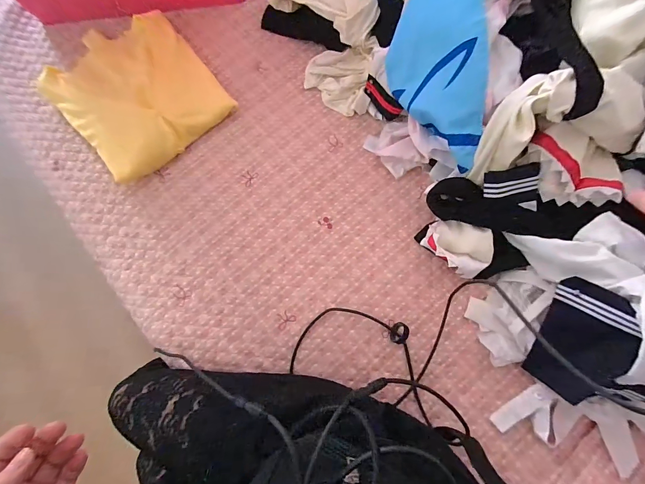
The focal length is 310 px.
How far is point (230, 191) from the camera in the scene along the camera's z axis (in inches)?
22.49

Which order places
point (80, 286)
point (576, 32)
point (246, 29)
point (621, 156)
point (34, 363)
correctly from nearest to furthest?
point (576, 32)
point (621, 156)
point (246, 29)
point (34, 363)
point (80, 286)

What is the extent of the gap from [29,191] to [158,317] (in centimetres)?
121.6

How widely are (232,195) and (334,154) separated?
0.681 ft

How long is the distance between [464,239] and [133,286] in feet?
1.838

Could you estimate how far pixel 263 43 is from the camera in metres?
0.650

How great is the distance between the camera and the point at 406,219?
0.563 meters

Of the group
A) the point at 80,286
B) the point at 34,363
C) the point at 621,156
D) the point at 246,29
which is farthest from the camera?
the point at 80,286

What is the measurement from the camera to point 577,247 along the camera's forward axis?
46.2cm

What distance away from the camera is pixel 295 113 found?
0.615 metres

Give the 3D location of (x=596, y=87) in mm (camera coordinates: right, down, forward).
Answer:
(365, -206, 420)

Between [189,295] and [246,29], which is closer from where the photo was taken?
[189,295]

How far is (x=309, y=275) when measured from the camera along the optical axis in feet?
1.752

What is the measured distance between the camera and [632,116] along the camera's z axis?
0.446 metres

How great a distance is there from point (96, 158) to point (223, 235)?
30.9 cm

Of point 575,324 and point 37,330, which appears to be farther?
point 37,330

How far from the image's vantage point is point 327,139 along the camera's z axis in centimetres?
59.7

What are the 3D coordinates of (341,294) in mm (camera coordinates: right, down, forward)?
(32, 90, 531)

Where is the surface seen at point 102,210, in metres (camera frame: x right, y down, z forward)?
(-0.413, -0.058, 0.565)

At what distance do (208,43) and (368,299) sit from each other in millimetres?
621

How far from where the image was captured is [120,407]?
0.436 meters

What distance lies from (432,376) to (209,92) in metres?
0.649

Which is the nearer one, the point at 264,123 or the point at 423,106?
the point at 423,106
